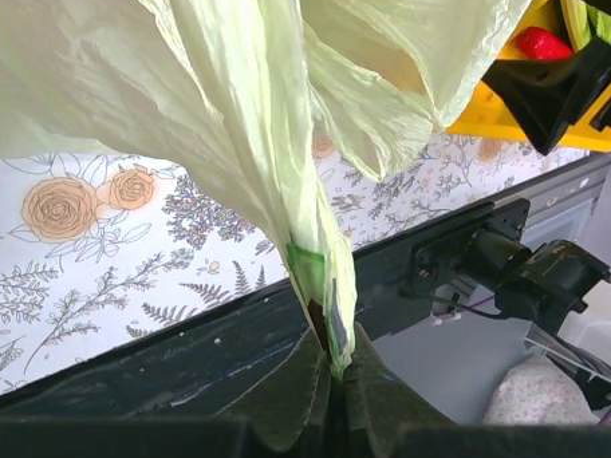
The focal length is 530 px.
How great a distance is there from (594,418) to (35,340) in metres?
0.833

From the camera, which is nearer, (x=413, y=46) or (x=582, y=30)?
(x=413, y=46)

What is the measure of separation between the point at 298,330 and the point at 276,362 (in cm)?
3.6

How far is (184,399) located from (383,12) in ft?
1.105

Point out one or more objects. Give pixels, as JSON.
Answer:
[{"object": "pale-green bag", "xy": [194, 62]}]

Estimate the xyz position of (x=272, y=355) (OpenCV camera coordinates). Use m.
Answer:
(-0.030, 0.116, 0.478)

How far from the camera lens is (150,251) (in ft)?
1.169

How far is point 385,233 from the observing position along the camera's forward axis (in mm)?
497

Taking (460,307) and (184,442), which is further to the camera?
(460,307)

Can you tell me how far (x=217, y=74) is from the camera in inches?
4.46

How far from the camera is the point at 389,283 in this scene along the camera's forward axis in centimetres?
53.5

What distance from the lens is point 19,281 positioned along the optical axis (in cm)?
31.4

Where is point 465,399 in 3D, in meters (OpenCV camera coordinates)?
(0.259, 0.276, 0.817)

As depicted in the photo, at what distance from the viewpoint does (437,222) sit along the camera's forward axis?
0.542 meters

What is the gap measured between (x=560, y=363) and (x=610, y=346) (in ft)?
1.553

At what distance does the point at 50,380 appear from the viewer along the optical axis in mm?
355

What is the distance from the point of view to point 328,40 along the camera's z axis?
26.8 centimetres

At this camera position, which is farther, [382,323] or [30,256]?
[382,323]
